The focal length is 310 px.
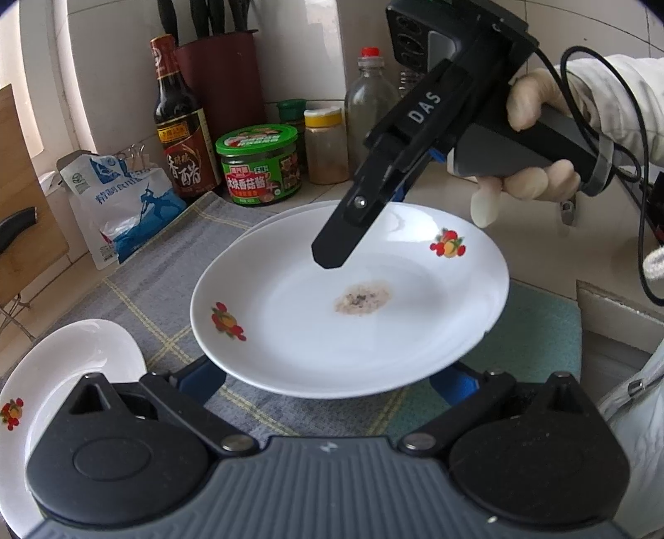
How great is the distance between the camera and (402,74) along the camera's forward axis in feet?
1.255

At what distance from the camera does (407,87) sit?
38.6cm

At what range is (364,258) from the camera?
0.716ft

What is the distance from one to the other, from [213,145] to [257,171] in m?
0.104

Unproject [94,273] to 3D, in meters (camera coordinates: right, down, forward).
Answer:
(-0.305, -0.006, 0.311)

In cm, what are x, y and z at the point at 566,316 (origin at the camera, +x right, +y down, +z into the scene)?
(18.6, 3.1, 19.0)

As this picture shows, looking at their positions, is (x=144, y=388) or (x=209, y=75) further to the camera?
(x=209, y=75)

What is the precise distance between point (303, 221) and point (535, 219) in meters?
0.275

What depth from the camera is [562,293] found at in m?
0.212

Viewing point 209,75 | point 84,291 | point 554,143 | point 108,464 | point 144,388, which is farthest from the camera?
point 209,75

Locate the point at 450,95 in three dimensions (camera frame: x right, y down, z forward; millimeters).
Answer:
(52, -81, 112)

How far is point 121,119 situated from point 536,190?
0.511 meters

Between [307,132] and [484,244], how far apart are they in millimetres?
299

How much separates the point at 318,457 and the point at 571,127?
226mm

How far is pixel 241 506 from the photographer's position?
4.2cm

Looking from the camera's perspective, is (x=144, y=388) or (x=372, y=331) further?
(x=372, y=331)

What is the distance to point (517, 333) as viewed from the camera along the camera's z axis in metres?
0.190

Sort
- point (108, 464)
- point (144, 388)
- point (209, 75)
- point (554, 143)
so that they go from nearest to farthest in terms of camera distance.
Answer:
point (108, 464), point (144, 388), point (554, 143), point (209, 75)

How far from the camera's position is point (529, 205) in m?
0.330

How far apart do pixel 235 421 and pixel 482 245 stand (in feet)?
0.585

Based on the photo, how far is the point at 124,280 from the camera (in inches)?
11.14

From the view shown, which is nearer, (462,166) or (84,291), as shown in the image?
(462,166)

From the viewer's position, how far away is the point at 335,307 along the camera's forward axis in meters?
0.183
